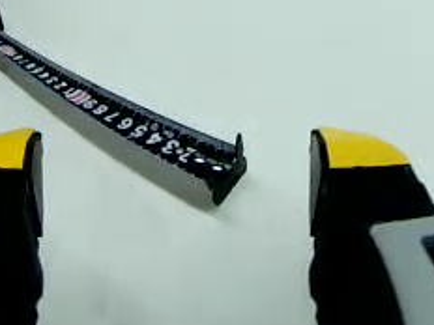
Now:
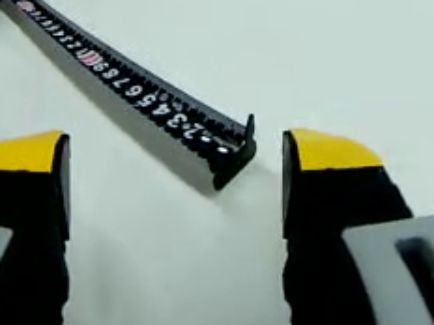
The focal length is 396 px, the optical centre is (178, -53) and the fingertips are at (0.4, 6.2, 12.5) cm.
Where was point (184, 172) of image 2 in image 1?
[182, 192]
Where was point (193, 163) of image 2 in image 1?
[191, 183]
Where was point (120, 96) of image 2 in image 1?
[113, 129]
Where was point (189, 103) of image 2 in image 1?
[179, 130]
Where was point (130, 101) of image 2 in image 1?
[122, 134]
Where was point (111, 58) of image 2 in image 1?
[98, 95]
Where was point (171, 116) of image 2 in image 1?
[164, 144]
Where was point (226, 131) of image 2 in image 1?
[217, 152]
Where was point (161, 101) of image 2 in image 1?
[153, 131]
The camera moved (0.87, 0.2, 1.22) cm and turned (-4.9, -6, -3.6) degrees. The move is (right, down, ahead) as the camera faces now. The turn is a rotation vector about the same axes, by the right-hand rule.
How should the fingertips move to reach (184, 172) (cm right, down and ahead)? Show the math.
In image 1: (182, 192)
Lens distortion: too large to triangulate
Depth ≈ 13.9 cm
Right of the camera ≈ 0.2 cm
Down from the camera ≈ 9.0 cm
Offset = (right, down, depth) − fingertips = (0.2, 9.0, 13.9) − (0.4, 6.2, 12.5) = (-0.2, 2.8, 1.4) cm
Between the fingers? no
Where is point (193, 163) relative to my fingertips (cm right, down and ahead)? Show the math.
In image 1: (191, 183)
Lens distortion: too large to triangulate
Depth ≈ 14.3 cm
Right of the camera ≈ 0.6 cm
Down from the camera ≈ 8.8 cm
Offset = (right, down, depth) − fingertips = (0.6, 8.8, 14.3) − (0.4, 6.2, 12.5) = (0.2, 2.6, 1.8) cm
Between the fingers? no
